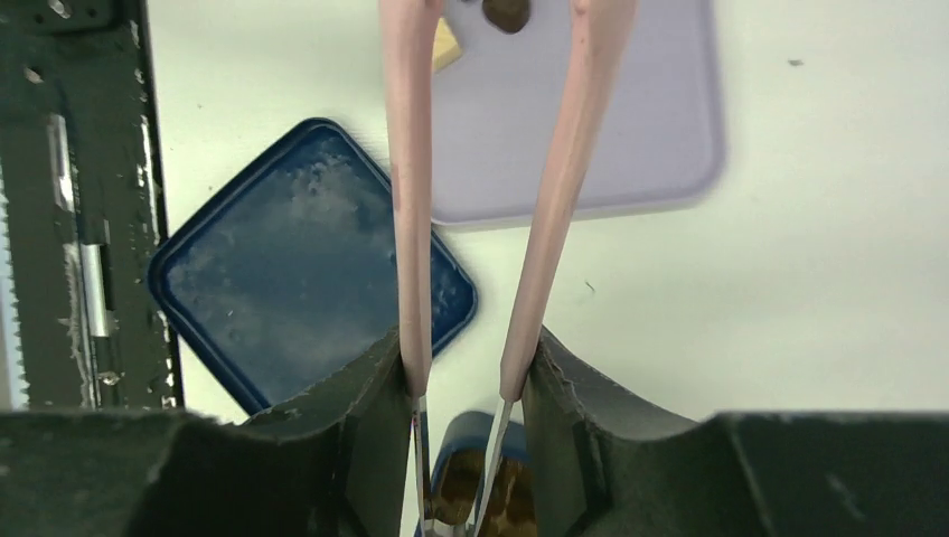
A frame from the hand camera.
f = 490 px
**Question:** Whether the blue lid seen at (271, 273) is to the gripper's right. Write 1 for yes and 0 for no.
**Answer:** 0

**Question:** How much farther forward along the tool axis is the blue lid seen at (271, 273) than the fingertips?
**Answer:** 13.9 centimeters

